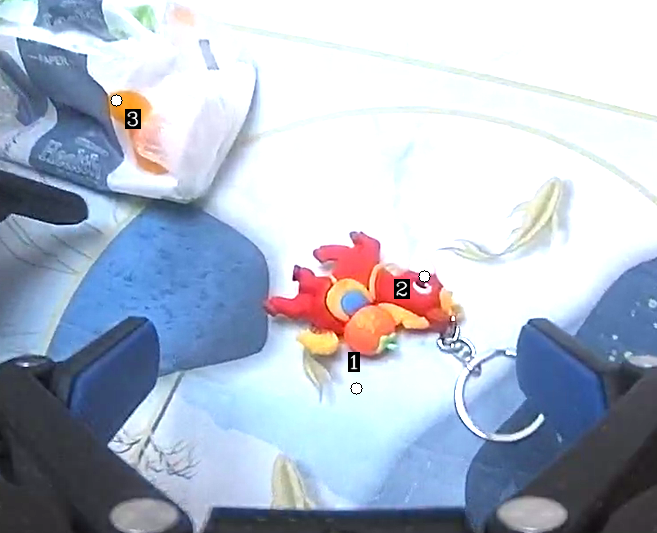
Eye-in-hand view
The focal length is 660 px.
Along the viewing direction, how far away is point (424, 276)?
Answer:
About 20.2 cm.
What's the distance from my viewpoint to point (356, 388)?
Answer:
About 19.8 cm.
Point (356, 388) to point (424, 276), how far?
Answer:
About 4.0 cm.
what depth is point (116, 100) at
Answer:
About 20.3 cm.
